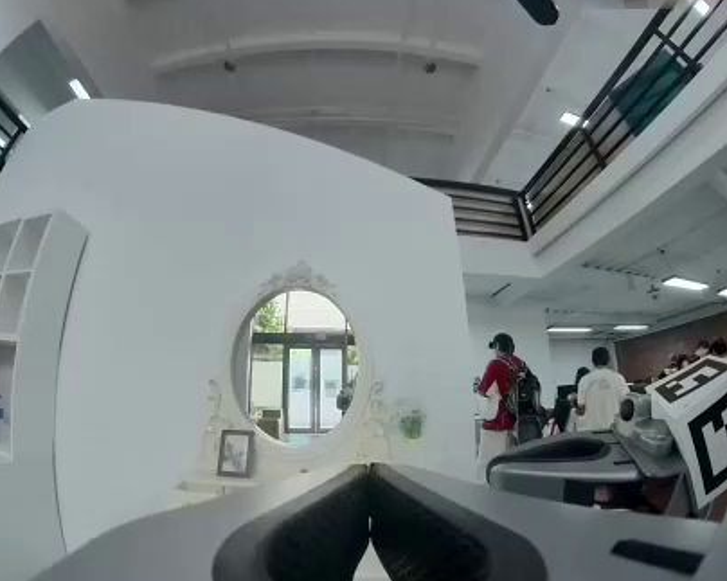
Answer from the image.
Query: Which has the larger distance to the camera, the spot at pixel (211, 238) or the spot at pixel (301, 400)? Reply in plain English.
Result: The more distant is the spot at pixel (211, 238).
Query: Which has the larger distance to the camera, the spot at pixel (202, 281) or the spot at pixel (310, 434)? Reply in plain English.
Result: The more distant is the spot at pixel (202, 281).
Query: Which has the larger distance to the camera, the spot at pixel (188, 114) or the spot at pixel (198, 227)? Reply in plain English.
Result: The more distant is the spot at pixel (188, 114).
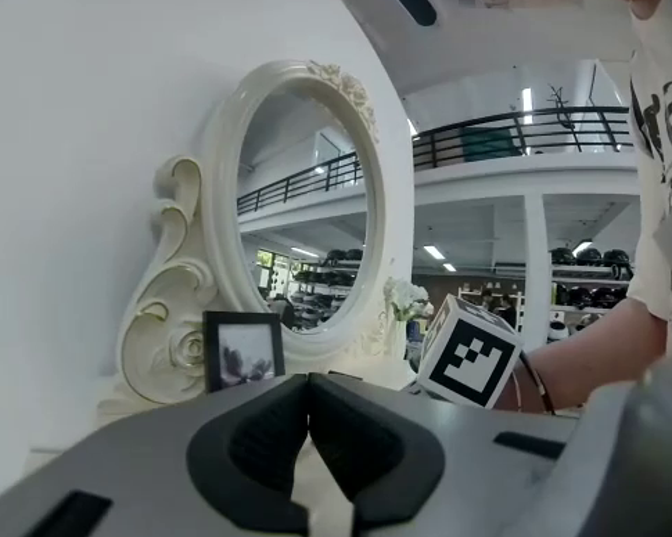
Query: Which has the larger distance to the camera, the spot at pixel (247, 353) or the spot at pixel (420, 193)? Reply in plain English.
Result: The more distant is the spot at pixel (420, 193).
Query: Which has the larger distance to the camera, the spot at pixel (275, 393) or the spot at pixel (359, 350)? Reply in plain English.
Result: The more distant is the spot at pixel (359, 350).
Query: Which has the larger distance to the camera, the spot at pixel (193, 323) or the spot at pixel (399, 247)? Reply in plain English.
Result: The more distant is the spot at pixel (399, 247).
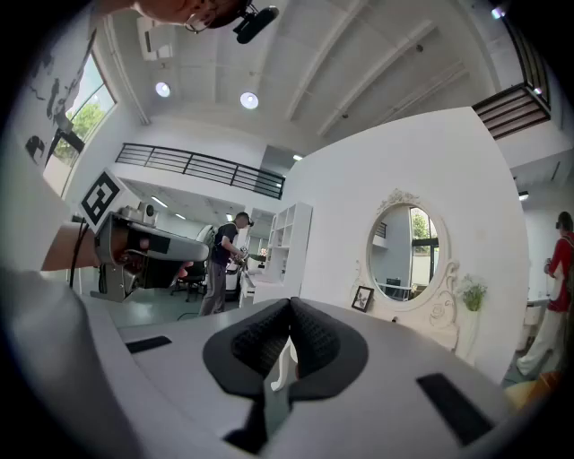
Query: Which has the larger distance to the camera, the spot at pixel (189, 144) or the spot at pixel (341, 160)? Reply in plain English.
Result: The more distant is the spot at pixel (189, 144).
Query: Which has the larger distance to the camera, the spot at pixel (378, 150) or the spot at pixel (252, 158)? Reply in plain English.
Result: The more distant is the spot at pixel (252, 158).
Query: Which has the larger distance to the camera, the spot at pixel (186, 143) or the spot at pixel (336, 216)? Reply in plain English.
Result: The more distant is the spot at pixel (186, 143).
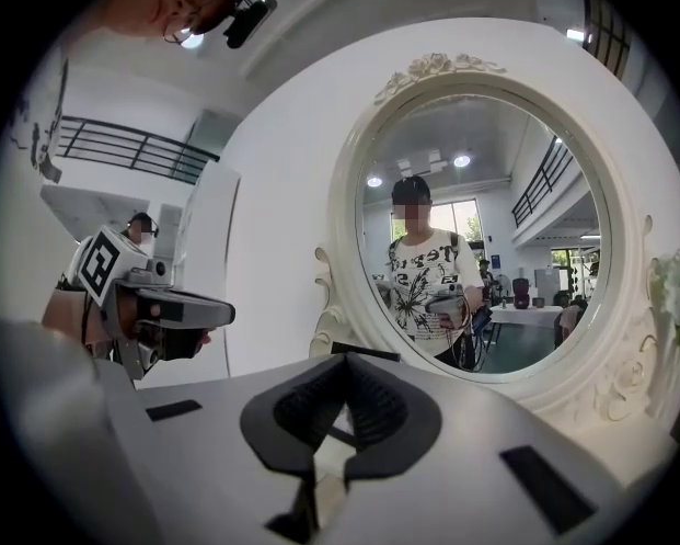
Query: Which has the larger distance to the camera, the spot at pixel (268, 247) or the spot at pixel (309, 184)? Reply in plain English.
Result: The more distant is the spot at pixel (268, 247).
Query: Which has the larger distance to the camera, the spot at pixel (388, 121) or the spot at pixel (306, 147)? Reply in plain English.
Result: The more distant is the spot at pixel (306, 147).
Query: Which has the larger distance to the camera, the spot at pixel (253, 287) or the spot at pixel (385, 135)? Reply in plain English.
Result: The more distant is the spot at pixel (253, 287).
